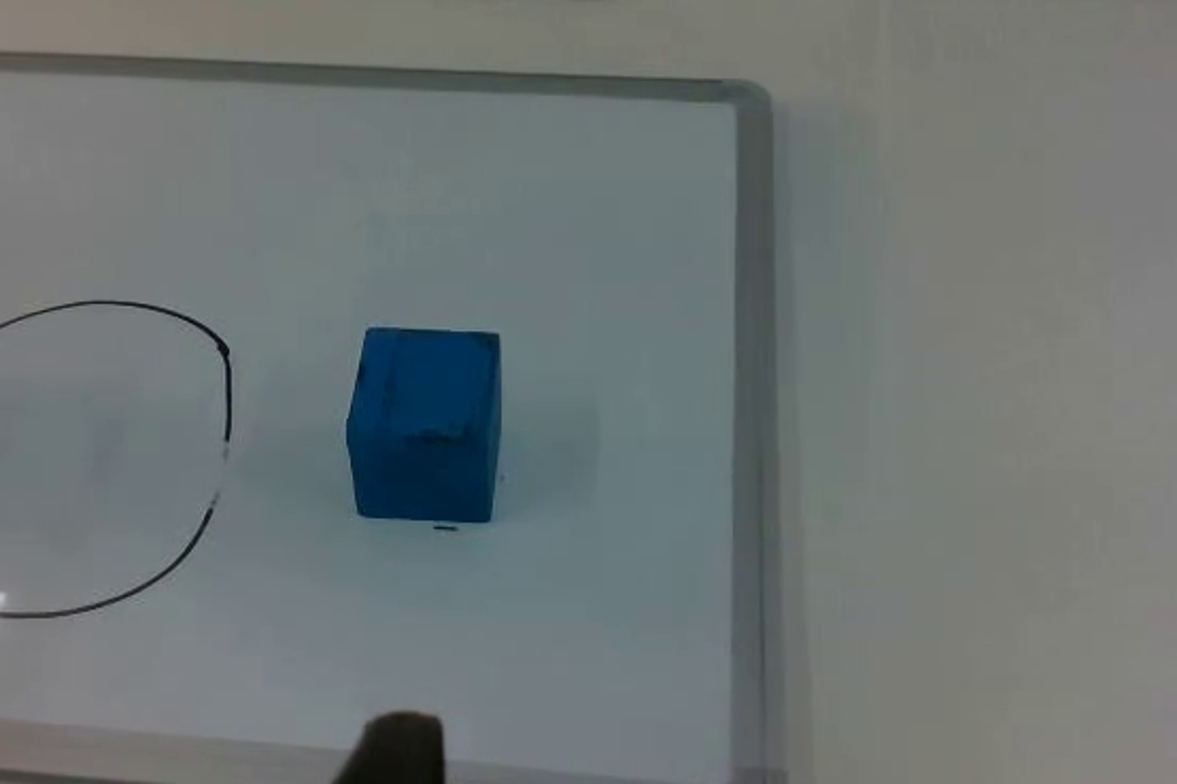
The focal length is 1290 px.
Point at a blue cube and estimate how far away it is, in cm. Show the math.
Pixel: (425, 423)
Endpoints: (419, 520), (428, 329)
Apparent size = sqrt((428 - 419)^2 + (520 - 329)^2) = 191 px
Actual size: about 7.0 cm
Depth = focal length * actual size / apparent size = 1290 * 7.0 / 191 = 47.3 cm
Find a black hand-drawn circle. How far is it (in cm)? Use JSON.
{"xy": [41, 455], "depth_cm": 50.6}
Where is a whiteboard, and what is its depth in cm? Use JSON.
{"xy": [672, 334], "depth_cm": 53.8}
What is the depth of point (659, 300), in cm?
55.1
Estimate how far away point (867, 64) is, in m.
0.663
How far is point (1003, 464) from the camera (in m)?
0.493
